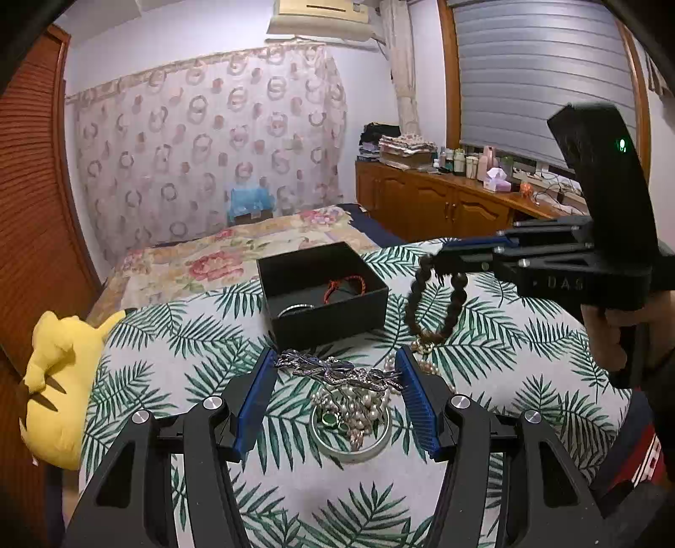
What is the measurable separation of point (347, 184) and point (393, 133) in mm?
641

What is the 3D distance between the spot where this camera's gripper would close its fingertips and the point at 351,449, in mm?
113

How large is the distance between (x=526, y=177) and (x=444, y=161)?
2.129ft

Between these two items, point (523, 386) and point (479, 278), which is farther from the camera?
point (479, 278)

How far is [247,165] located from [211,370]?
6.525 ft

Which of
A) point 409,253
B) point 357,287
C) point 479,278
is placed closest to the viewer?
point 357,287

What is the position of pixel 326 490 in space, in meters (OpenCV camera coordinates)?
(-0.008, 0.156, 0.154)

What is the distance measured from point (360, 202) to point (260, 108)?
4.096ft

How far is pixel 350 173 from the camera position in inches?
87.66

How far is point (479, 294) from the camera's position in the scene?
348mm

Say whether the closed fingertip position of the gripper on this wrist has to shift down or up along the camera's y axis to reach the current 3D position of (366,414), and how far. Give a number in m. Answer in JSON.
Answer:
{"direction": "down", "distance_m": 0.073}

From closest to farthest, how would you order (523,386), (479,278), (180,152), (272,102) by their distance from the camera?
(523,386) < (479,278) < (180,152) < (272,102)

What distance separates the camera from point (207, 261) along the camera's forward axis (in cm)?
109.4

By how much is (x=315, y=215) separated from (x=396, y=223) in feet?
2.41

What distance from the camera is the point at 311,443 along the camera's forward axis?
190mm

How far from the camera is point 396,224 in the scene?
1923 millimetres

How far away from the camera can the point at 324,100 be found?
1.76 m

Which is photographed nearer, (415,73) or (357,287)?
(357,287)

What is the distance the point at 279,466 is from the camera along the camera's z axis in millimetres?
170

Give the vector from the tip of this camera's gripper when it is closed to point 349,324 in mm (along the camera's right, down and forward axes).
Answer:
(13, 5, 149)

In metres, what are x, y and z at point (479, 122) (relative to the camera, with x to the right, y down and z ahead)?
(1.029, -1.191, 1.388)

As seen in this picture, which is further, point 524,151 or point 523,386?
point 524,151

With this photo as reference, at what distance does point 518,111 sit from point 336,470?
1962 mm

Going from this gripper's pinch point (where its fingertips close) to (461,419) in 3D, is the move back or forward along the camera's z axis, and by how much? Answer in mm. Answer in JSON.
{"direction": "back", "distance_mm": 64}

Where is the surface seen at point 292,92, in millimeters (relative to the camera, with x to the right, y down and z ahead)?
(-355, -1568, 1632)

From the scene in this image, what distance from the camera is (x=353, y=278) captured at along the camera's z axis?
1.184ft

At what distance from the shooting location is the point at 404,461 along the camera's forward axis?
17.2 centimetres
